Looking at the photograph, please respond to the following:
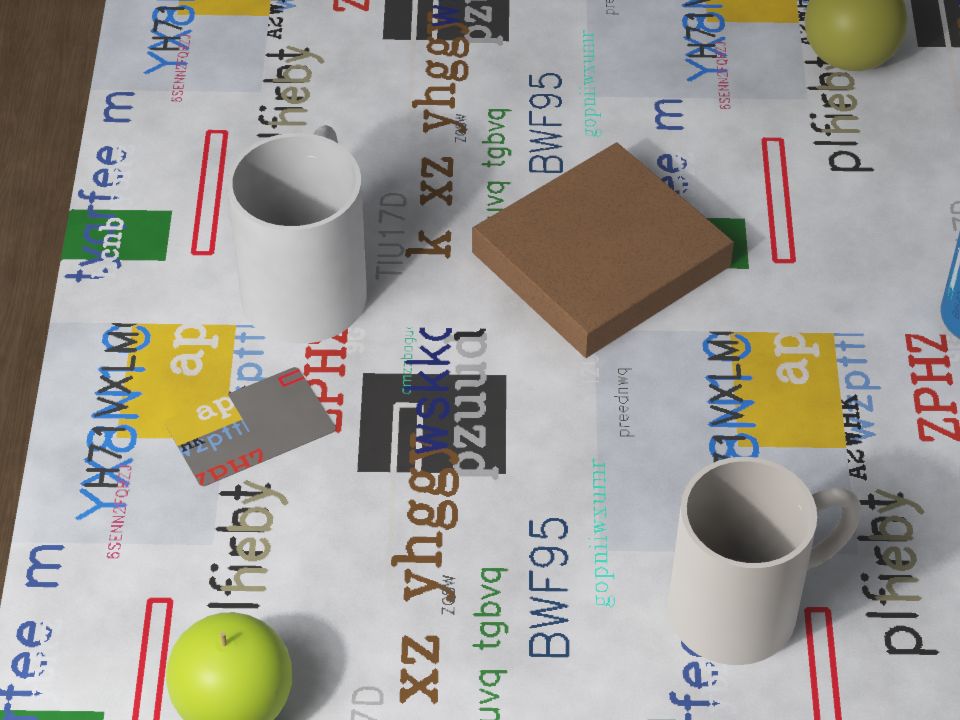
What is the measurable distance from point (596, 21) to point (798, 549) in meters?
0.507

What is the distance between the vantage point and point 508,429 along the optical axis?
1.304 metres

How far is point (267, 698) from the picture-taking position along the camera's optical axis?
114.3 cm

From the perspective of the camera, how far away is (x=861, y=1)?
1448 mm

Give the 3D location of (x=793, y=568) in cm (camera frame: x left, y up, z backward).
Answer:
(-15.9, -10.6, -114.7)

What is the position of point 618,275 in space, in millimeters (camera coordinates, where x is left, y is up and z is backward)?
(-83, 50, -1346)

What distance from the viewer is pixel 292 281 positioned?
130.0 centimetres

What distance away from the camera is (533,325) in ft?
4.439

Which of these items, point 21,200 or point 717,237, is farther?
point 21,200

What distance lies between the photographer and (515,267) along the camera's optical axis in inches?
53.18

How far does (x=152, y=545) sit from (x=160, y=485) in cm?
4.1

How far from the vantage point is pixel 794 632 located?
1218 millimetres

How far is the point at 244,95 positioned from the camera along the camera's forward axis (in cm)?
147.5

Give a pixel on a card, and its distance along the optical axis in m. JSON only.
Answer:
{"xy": [249, 426], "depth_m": 1.303}

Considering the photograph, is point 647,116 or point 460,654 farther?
point 647,116

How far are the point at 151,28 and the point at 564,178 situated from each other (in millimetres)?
317

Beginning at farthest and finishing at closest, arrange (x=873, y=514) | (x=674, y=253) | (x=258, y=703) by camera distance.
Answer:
(x=674, y=253), (x=873, y=514), (x=258, y=703)

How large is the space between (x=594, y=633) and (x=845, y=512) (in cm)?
14.9

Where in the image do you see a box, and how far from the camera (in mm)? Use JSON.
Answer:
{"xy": [601, 248], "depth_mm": 1360}
